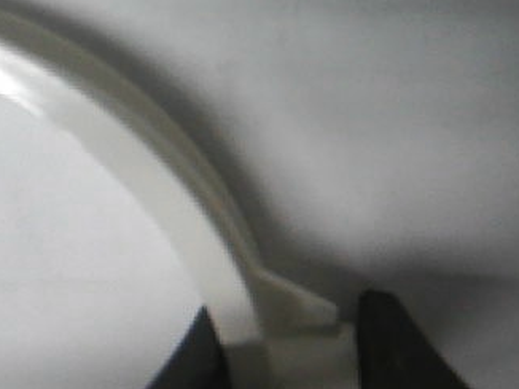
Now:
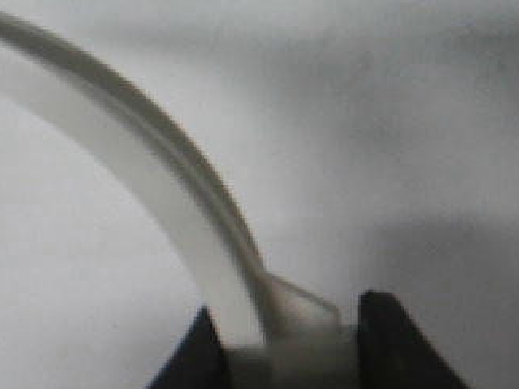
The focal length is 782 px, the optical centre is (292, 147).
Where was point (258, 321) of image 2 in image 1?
moved
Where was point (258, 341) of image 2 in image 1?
moved
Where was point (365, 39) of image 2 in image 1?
out of view
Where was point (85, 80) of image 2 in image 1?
moved
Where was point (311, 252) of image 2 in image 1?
out of view
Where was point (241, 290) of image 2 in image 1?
moved
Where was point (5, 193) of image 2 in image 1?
out of view
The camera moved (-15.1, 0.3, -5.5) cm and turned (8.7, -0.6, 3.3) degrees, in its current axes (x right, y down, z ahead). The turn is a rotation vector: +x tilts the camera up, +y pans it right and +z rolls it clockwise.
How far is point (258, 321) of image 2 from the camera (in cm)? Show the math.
In image 1: it moved, so can't triangulate
Depth by eye: about 10.1 cm
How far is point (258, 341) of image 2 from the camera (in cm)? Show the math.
In image 1: it moved, so can't triangulate
Depth by eye: about 9.8 cm
